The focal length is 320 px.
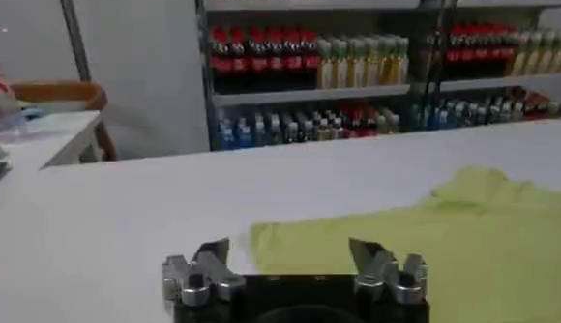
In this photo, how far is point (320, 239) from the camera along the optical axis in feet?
1.297

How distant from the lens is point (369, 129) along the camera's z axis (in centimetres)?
152.4

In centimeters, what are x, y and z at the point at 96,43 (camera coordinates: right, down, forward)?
(-96.5, -62.0, 164.5)

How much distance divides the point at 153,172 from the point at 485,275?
504mm

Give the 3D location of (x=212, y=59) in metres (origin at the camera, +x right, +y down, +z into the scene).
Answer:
(-0.283, -0.421, 1.319)

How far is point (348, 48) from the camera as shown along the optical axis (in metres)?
1.409

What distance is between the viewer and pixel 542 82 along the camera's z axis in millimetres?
1646

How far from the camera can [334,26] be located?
167.1 cm

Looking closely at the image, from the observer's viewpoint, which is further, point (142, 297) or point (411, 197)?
point (411, 197)

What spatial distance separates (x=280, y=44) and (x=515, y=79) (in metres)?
1.187

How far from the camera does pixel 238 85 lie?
4.454ft

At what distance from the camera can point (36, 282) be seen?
12.92 inches

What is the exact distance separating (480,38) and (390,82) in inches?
18.11

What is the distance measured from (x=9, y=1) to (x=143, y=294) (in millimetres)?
1900

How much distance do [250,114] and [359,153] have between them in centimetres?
97.8

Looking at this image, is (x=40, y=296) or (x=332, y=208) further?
(x=332, y=208)

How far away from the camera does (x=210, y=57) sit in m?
1.337

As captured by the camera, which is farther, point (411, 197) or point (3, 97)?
point (3, 97)

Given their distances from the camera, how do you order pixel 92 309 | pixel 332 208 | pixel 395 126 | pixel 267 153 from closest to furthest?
1. pixel 92 309
2. pixel 332 208
3. pixel 267 153
4. pixel 395 126

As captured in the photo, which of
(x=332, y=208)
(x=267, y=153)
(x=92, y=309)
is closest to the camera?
(x=92, y=309)

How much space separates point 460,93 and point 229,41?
4.235 ft

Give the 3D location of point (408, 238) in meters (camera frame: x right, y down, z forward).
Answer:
(0.159, 0.096, 0.398)

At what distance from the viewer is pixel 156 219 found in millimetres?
433
